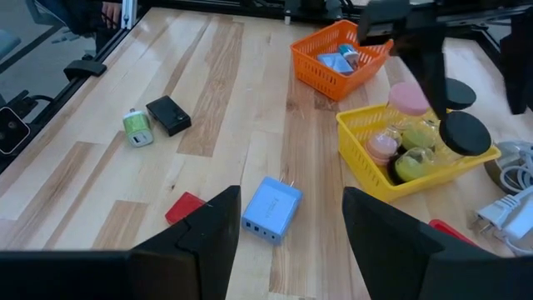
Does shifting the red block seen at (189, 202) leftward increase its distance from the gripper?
yes

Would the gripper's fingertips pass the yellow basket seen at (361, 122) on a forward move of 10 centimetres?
no

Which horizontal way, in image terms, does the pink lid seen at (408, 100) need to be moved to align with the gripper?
left

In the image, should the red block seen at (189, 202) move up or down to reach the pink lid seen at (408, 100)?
up

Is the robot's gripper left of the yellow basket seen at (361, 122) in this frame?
yes

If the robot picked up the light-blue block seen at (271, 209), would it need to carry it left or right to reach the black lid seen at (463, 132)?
right

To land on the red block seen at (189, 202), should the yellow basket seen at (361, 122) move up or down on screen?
down

